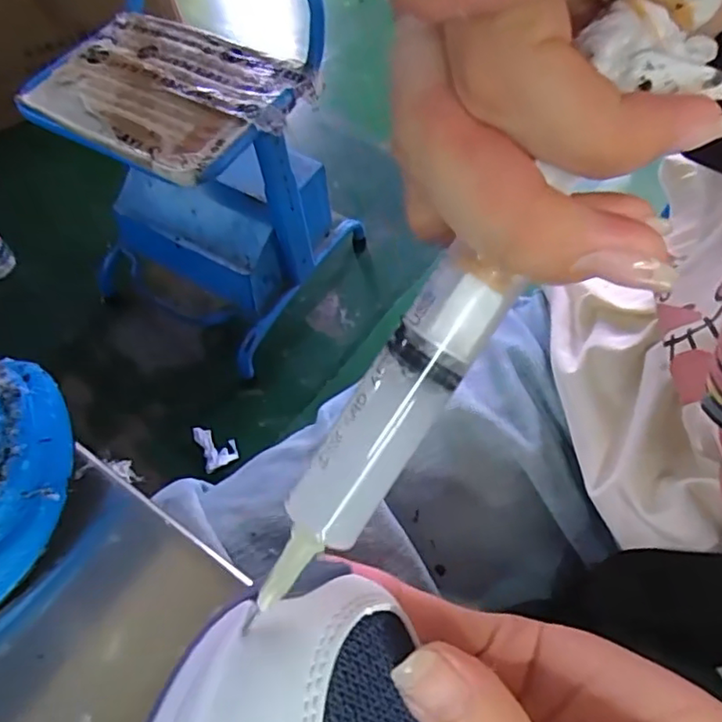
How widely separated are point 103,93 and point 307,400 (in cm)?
59.2

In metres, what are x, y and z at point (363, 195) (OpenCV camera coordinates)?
(0.004, -0.387, 1.379)

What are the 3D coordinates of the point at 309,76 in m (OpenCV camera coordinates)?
(-0.074, -0.405, 0.832)

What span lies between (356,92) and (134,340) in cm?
87.2

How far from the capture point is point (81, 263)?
130.7 cm

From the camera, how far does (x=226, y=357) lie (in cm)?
109.7

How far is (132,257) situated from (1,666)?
980 mm

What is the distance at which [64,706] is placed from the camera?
0.731ft

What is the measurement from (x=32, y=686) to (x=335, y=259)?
3.410ft

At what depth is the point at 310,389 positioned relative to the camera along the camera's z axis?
1118 mm

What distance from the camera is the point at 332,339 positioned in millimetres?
1148

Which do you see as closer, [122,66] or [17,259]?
[122,66]

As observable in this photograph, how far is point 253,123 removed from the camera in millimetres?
783

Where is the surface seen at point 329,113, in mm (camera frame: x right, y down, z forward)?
(-78, -608, 1438)

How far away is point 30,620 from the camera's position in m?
0.236

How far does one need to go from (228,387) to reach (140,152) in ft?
1.504

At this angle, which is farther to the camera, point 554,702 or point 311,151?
point 311,151

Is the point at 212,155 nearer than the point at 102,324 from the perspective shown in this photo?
Yes

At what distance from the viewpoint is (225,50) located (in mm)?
861

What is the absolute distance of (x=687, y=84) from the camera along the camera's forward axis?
104mm

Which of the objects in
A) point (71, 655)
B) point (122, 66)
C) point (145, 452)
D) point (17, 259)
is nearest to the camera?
point (71, 655)

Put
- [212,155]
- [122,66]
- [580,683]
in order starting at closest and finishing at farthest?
1. [580,683]
2. [212,155]
3. [122,66]

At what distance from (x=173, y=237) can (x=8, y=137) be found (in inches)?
30.49
